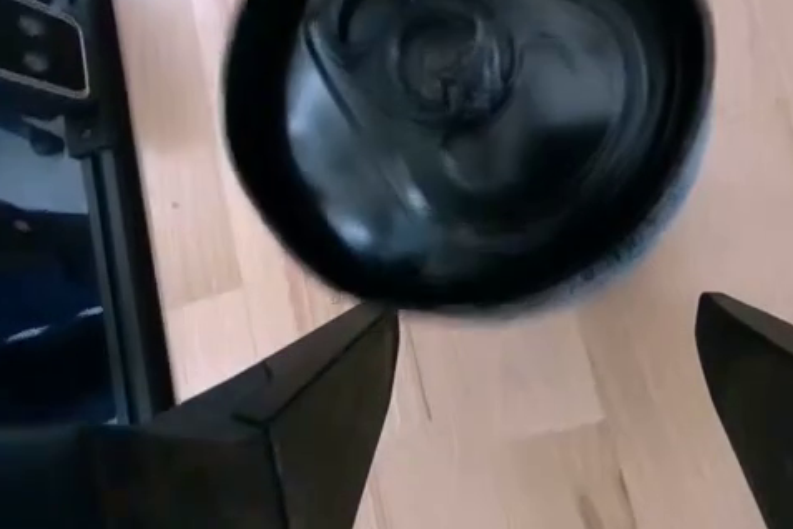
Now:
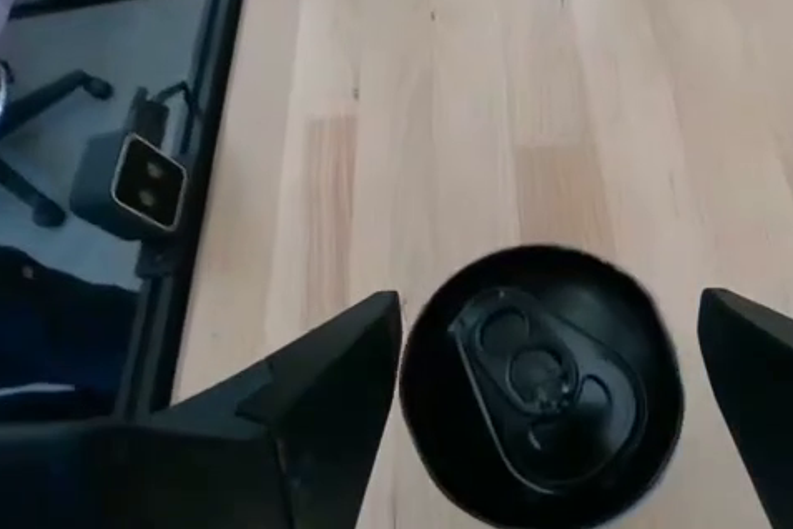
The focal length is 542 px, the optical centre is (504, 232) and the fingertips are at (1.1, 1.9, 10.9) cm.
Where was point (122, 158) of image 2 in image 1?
out of view
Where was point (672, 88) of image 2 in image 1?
out of view
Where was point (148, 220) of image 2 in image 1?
[49, 87]
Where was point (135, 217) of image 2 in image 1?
[29, 87]
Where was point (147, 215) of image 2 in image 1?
[44, 81]
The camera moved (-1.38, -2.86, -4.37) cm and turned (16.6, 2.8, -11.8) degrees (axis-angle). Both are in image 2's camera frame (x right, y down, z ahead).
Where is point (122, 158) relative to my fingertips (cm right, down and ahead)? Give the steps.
Match in image 1: out of view, so can't triangulate
Estimated depth ≈ 27.4 cm
Right of the camera ≈ -19.6 cm
Down from the camera ≈ -3.8 cm
Offset = (right, down, depth) - fingertips = (-19.6, -3.8, 27.4) - (1.1, 1.9, 10.9) = (-20.7, -5.7, 16.5) cm
Is that point where the fingertips would close? no
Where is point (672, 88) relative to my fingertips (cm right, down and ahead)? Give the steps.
Match in image 1: out of view, so can't triangulate
Estimated depth ≈ 31.1 cm
Right of the camera = (x - centre x) × depth / focal length = (672 - 504) × 31.1 / 542 = 9.6 cm
Down from the camera = (y - centre y) × depth / focal length = (88 - 232) × 31.1 / 542 = -8.3 cm
Offset = (right, down, depth) - fingertips = (9.6, -8.3, 31.1) - (1.1, 1.9, 10.9) = (8.5, -10.2, 20.2) cm
Is that point where the fingertips would close? no
